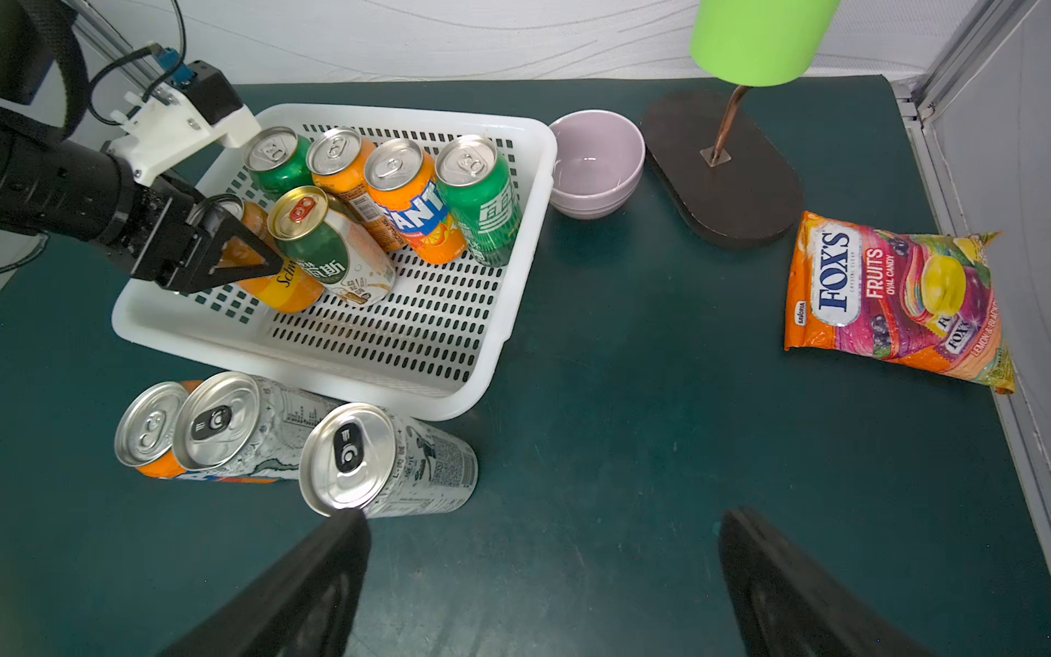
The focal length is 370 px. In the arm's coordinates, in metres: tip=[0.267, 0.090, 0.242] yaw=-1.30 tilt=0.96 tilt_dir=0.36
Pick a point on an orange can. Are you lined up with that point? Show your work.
Orange can: pixel (399, 167)
Going straight down, the gripper lands at: (572, 534)
Offset right in the image ~ -0.135 m
Offset up in the image ~ 0.264 m
Image right, in the arm's axes = (cos(yaw), sin(yaw)) = (cos(-1.30), sin(-1.30)) = (0.267, -0.964)
Image up, in the arm's axes = (-sin(yaw), cos(yaw)) = (0.964, 0.267)
Move = offset right * image right + offset up * image up = -0.135 * (0.267, -0.964) + 0.264 * (0.964, 0.267) = (0.218, 0.201) m
New position = tip + move = (0.267, 0.090) + (0.218, 0.201) = (0.485, 0.291) m
Distance to move = sqrt(0.218**2 + 0.201**2) = 0.297 m
Lined up (within 0.02 m)? 0.297 >= 0.02, so no
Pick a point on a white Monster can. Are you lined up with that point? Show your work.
White Monster can: pixel (381, 464)
Going straight down, the gripper lands at: (572, 534)
Offset right in the image ~ -0.095 m
Offset up in the image ~ 0.029 m
Image right, in the arm's axes = (cos(yaw), sin(yaw)) = (cos(-1.30), sin(-1.30)) = (0.267, -0.964)
Image up, in the arm's axes = (-sin(yaw), cos(yaw)) = (0.964, 0.267)
Move = offset right * image right + offset up * image up = -0.095 * (0.267, -0.964) + 0.029 * (0.964, 0.267) = (0.003, 0.099) m
New position = tip + move = (0.267, 0.090) + (0.003, 0.099) = (0.270, 0.189) m
Distance to move = sqrt(0.003**2 + 0.099**2) = 0.099 m
Lined up (within 0.02 m)? 0.099 >= 0.02, so no
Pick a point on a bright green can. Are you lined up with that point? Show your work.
Bright green can: pixel (472, 169)
Going straight down, the gripper lands at: (572, 534)
Offset right in the image ~ -0.069 m
Offset up in the image ~ 0.253 m
Image right, in the arm's axes = (cos(yaw), sin(yaw)) = (cos(-1.30), sin(-1.30)) = (0.267, -0.964)
Image up, in the arm's axes = (-sin(yaw), cos(yaw)) = (0.964, 0.267)
Move = offset right * image right + offset up * image up = -0.069 * (0.267, -0.964) + 0.253 * (0.964, 0.267) = (0.225, 0.134) m
New position = tip + move = (0.267, 0.090) + (0.225, 0.134) = (0.492, 0.224) m
Distance to move = sqrt(0.225**2 + 0.134**2) = 0.262 m
Lined up (within 0.02 m)? 0.262 >= 0.02, so no
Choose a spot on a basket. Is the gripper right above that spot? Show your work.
Basket: pixel (406, 354)
Going straight down, the gripper lands at: (572, 534)
Offset right in the image ~ -0.163 m
Offset up in the image ~ 0.151 m
Image right, in the arm's axes = (cos(yaw), sin(yaw)) = (cos(-1.30), sin(-1.30)) = (0.267, -0.964)
Image up, in the arm's axes = (-sin(yaw), cos(yaw)) = (0.964, 0.267)
Move = offset right * image right + offset up * image up = -0.163 * (0.267, -0.964) + 0.151 * (0.964, 0.267) = (0.102, 0.197) m
New position = tip + move = (0.267, 0.090) + (0.102, 0.197) = (0.369, 0.287) m
Distance to move = sqrt(0.102**2 + 0.197**2) = 0.222 m
Lined up (within 0.02 m)? 0.222 >= 0.02, so no
